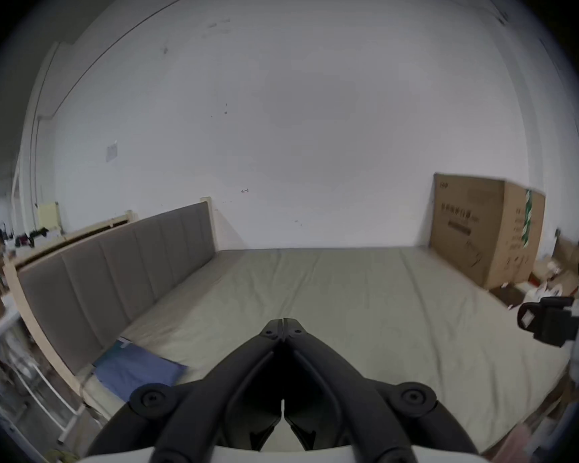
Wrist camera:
Compared with the spot at pixel <299, 80>, is the spot at pixel <236, 345> closer to the camera? -> Yes
Looking at this photo, what's the depth of the spot at pixel <216, 103>? No need to be exact. -> 1023 mm
between the spot at pixel <176, 99> and the spot at pixel <243, 292> which is further from camera -> The spot at pixel <176, 99>
